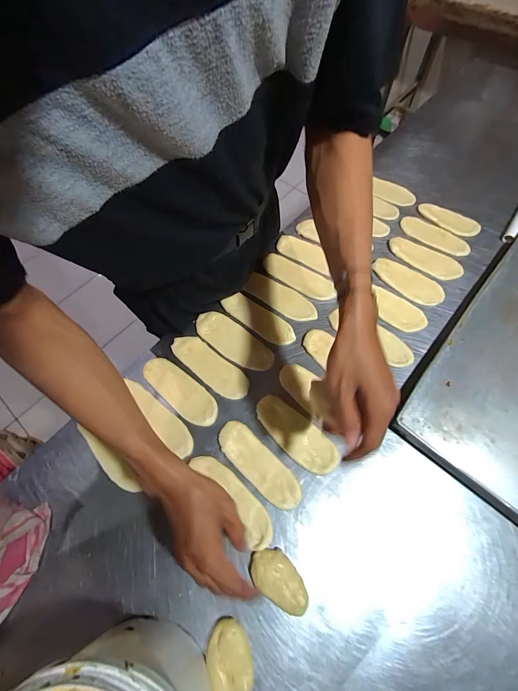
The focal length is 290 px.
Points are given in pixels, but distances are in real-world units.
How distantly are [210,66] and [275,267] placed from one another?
1.421 ft

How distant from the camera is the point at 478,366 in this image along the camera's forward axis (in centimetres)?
53.1

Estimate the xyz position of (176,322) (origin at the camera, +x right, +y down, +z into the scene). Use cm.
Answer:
(-14.6, -4.1, 52.0)

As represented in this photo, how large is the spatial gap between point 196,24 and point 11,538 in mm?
589

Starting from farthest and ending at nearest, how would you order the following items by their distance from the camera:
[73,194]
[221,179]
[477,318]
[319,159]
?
[477,318] > [319,159] > [221,179] > [73,194]

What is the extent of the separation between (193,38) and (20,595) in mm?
645

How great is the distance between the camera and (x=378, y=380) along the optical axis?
294 millimetres

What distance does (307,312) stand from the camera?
0.589 meters

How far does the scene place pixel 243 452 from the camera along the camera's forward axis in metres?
0.473

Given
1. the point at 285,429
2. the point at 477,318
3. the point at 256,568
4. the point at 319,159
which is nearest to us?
the point at 319,159

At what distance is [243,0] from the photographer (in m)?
0.183

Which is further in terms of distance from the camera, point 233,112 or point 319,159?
point 319,159

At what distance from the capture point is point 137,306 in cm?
45.9

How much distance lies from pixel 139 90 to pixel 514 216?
2.771 ft

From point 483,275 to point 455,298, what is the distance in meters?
0.088

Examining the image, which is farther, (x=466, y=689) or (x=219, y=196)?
(x=466, y=689)

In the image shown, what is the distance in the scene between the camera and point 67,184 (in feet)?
0.746

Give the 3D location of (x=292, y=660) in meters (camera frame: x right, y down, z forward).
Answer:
(0.043, 0.401, 0.376)

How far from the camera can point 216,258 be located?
0.431 meters

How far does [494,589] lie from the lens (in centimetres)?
40.3

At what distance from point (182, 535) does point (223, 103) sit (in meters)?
0.409

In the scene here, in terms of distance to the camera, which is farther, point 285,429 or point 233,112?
point 285,429

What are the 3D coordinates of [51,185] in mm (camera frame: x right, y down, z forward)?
(-155, -119, 220)
